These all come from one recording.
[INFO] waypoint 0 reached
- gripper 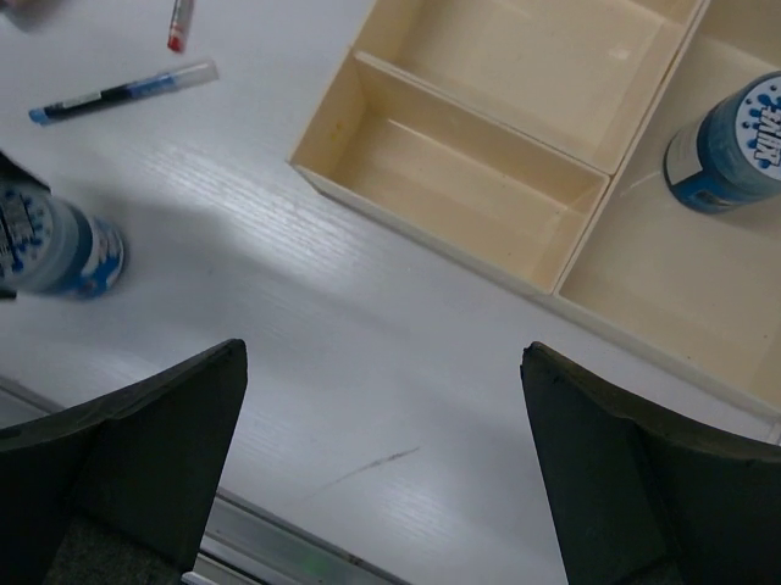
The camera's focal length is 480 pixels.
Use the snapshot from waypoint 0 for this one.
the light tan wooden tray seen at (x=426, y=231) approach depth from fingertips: 114 mm.
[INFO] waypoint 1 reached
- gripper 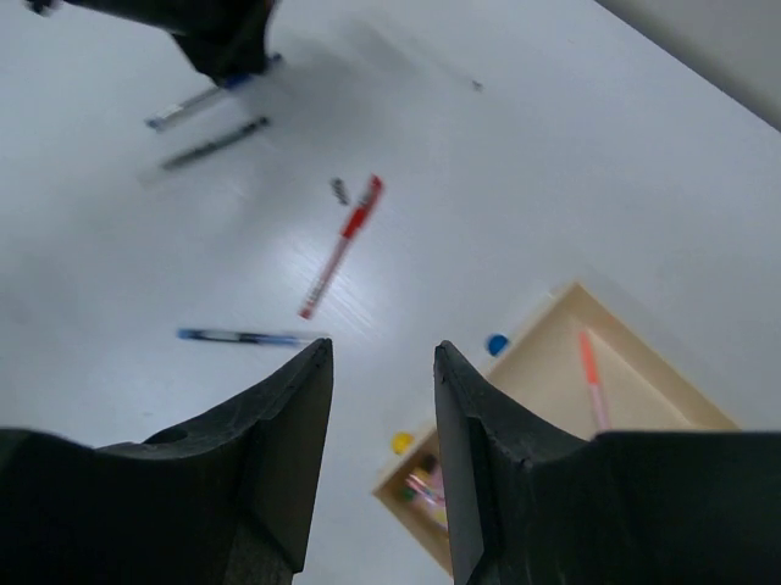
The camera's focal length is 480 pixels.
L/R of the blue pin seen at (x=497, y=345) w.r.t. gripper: Right.
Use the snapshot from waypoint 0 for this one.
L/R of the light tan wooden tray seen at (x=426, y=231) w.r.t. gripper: Right.
